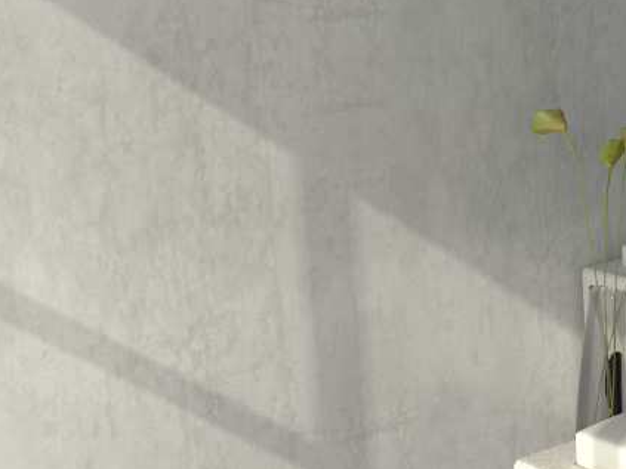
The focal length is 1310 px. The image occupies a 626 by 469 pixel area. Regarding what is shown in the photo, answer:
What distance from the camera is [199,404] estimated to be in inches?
117

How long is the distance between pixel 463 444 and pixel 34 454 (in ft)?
3.57

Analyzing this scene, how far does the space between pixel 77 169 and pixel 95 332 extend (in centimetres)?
34

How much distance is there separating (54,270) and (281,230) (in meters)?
0.52

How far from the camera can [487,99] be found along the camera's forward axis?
10.6 feet

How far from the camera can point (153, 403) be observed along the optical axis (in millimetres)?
2920

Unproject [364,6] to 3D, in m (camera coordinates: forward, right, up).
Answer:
(3.03, 0.12, 0.53)

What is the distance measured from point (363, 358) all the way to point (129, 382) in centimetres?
58

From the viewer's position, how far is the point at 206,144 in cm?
289

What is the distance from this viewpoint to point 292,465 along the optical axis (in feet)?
10.2

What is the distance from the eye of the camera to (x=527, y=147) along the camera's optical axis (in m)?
3.32

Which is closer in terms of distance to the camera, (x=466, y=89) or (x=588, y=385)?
(x=588, y=385)

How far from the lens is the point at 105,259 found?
2.82m

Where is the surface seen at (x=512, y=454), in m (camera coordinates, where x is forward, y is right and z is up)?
(3.43, 0.52, -0.57)

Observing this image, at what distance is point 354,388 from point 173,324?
499 millimetres

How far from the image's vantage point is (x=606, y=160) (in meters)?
3.07

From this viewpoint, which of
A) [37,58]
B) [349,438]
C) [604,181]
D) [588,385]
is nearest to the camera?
[37,58]

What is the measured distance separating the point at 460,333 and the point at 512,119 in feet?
1.82

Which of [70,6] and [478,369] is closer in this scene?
[70,6]

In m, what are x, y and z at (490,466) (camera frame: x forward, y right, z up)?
(3.40, 0.46, -0.59)

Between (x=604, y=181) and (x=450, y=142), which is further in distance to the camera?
(x=604, y=181)

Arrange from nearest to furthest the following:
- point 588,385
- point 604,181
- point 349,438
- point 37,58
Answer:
point 37,58, point 588,385, point 349,438, point 604,181

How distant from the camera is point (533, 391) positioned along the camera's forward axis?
3.44 meters
